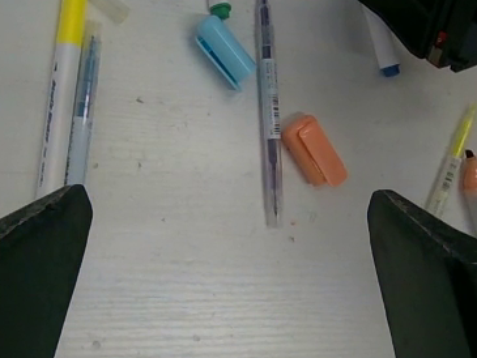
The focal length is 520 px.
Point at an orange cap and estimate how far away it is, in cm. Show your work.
Location: (305, 140)
Edges: (295, 122), (333, 186)
Apparent size = sqrt((333 - 295)^2 + (186 - 122)^2) = 74 px
True size: about 4.5 cm
Depth = focal length * true size / apparent size = 520 * 4.5 / 74 = 31.6 cm
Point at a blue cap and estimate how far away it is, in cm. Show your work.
Location: (230, 58)
Edges: (200, 22), (247, 77)
Apparent size = sqrt((247 - 200)^2 + (77 - 22)^2) = 72 px
True size: about 4.0 cm
Depth = focal length * true size / apparent size = 520 * 4.0 / 72 = 28.9 cm
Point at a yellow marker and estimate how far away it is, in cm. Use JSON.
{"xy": [444, 182], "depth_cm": 35.4}
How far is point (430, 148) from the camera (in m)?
0.35
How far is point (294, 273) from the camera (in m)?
0.31
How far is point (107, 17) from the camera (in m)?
0.28
